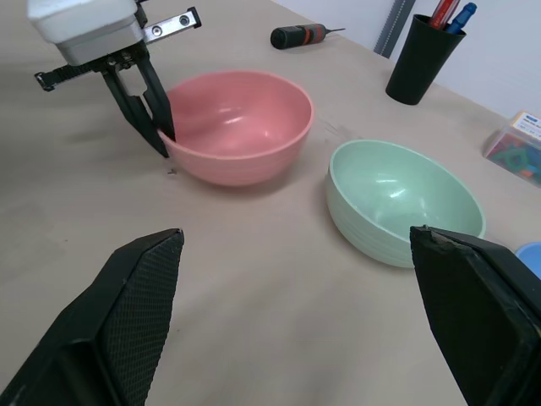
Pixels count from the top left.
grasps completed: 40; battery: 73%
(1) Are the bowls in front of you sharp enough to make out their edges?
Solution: Yes, the edges of both bowls are clear.
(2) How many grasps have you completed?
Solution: 40 grasps
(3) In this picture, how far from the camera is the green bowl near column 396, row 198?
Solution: 12.6 inches.
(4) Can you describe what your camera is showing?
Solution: Two bowls, one pink and one mint green, sit on a pale tabletop with another gripper touching the pink one, while a screwdriver-like tool, a black cup of pens and a clear container are near the back.
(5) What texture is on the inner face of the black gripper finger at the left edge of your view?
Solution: A fine grid-like texture
